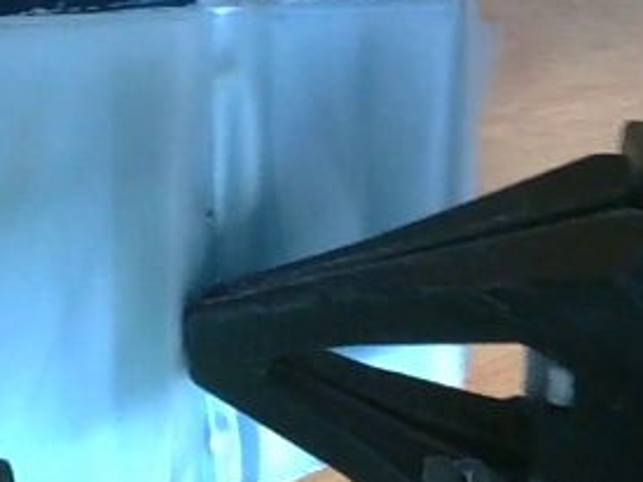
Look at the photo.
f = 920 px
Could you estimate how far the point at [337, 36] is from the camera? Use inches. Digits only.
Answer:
7.0
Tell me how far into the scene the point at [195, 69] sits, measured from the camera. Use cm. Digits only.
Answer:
15.0
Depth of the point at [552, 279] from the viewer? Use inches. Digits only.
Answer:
5.1
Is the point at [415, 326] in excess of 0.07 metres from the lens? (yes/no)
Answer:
Yes
